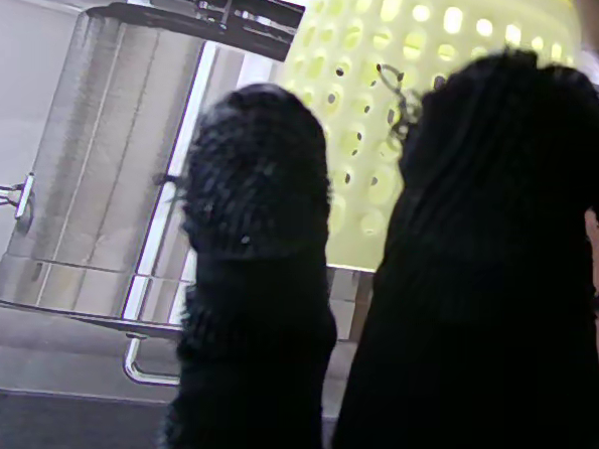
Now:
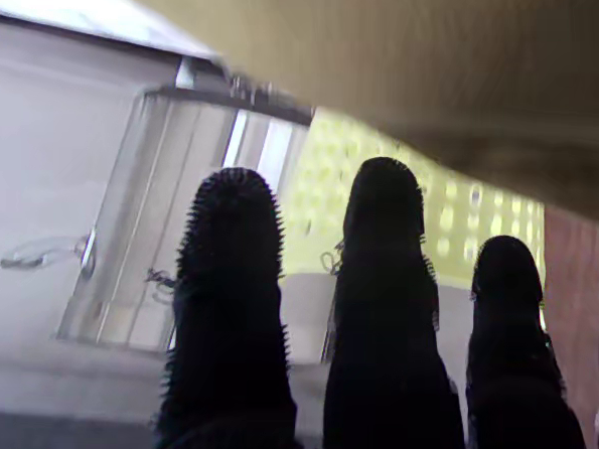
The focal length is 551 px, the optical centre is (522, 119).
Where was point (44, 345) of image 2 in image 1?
out of view
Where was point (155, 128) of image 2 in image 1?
[103, 54]
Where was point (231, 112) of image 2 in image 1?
[196, 38]
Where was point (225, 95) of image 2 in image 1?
[189, 16]
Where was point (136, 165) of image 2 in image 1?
[81, 100]
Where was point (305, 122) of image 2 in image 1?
[287, 56]
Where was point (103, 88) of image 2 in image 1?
[36, 3]
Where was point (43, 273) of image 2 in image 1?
out of view
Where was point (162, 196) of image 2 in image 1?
[114, 138]
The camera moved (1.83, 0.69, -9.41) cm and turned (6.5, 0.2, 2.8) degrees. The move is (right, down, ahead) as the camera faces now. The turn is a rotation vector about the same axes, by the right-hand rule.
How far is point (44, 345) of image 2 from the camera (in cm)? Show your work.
Same point in image 1: out of view, so can't triangulate
Depth by eye ≈ 46.5 cm
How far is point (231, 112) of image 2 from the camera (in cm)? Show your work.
Same point in image 1: (196, 38)
Lens distortion: small
Corrected for the turn = (196, 38) rotated by (-6.5, -0.2, -2.8) degrees = (194, 117)
Shift in x = 194 - 231 = -37 px
Pixels from centre = 194 - 522 = -328 px
Depth = (focal length * move right - pixels from centre * move ahead) / shift = (551 * 1.83 - (-328) * (-9.41)) / (-37) = (1008.33 - 3086.48) / (-37) = -2078.15 / (-37) = 56.2 cm
